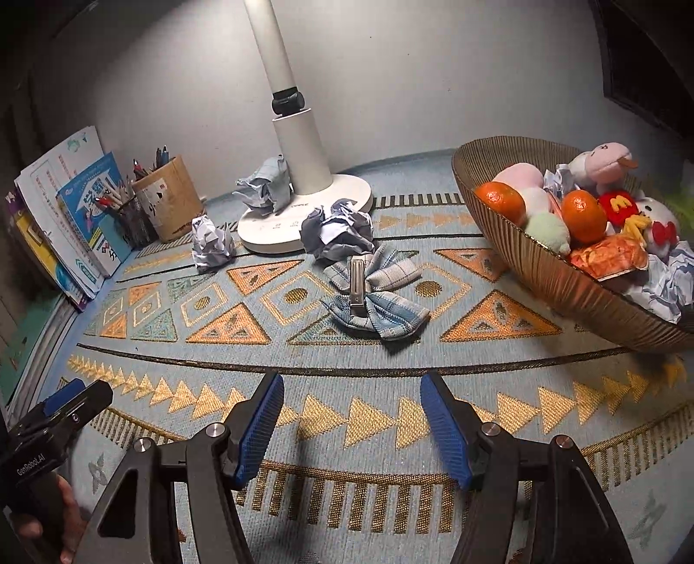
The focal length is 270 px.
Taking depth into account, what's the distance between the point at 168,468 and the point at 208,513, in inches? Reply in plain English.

Around 1.1in, point to point.

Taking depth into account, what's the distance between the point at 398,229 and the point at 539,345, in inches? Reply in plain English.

Around 6.3in, point to point.

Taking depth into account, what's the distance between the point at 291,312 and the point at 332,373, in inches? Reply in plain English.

Around 2.5in, point to point.

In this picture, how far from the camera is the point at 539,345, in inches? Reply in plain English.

I'd say 5.4in.

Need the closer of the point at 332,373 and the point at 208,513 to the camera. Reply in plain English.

Closer: the point at 208,513

